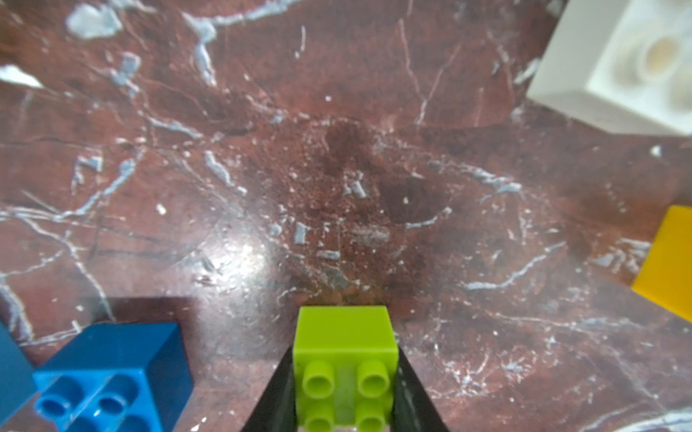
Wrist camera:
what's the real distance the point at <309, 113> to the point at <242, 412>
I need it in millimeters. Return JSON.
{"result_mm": 118}

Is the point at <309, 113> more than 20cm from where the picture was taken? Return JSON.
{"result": false}

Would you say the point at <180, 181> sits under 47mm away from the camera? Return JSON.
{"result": false}

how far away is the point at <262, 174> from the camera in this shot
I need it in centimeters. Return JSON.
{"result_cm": 7.8}

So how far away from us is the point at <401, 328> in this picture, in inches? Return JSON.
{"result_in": 3.9}

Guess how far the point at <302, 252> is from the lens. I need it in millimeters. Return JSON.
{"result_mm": 86}

